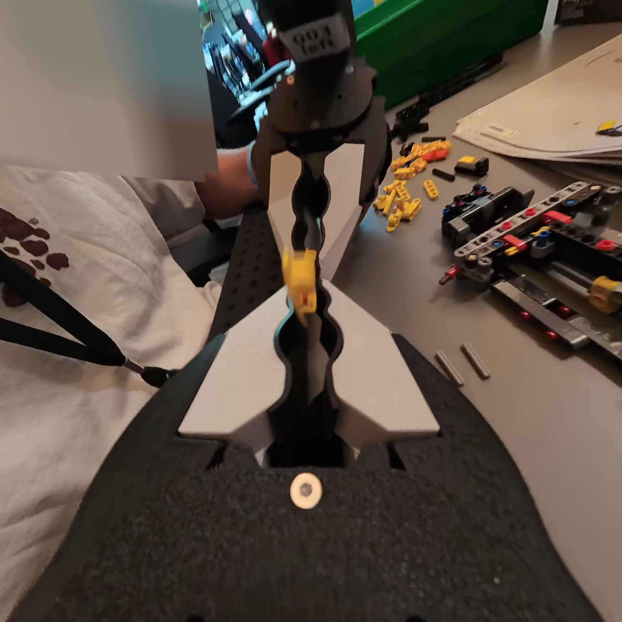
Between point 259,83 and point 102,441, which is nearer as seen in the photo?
point 102,441

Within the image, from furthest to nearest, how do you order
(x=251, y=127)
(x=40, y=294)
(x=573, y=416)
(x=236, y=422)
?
(x=251, y=127), (x=40, y=294), (x=573, y=416), (x=236, y=422)

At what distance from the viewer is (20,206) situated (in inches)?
7.87

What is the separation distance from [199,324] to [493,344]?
0.854 feet

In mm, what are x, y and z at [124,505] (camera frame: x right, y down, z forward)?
(-37, 38, 51)

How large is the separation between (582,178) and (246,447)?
28.7cm

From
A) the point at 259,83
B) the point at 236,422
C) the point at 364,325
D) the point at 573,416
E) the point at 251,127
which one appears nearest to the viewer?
the point at 236,422

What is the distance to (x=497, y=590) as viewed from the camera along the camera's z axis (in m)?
0.039

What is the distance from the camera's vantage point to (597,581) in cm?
9.4

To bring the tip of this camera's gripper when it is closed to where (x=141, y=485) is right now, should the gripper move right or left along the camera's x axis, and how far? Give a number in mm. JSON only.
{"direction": "left", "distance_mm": 34}

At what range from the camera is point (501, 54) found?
1.124 ft

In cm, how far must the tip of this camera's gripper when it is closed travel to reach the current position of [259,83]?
167.5

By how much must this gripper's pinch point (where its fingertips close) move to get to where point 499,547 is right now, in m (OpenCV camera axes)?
(0.032, 0.054, -0.110)

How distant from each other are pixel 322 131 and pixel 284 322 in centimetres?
14.3

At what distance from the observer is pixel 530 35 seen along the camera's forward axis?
366 millimetres

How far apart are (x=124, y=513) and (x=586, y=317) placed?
0.665 feet

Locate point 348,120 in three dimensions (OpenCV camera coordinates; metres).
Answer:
(0.024, -0.122, 0.166)

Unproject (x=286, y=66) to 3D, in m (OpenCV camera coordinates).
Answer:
(-0.117, -1.169, 1.249)

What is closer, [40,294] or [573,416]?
[573,416]

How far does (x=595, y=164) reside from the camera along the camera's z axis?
0.188 m

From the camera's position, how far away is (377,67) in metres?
0.387

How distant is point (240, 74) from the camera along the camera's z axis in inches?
172.07

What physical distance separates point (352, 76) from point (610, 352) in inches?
8.34

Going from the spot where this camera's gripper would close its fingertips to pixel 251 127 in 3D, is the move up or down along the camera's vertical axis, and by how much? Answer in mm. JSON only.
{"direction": "up", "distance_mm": 757}

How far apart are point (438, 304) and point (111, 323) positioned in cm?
26.7

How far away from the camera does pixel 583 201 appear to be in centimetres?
15.7
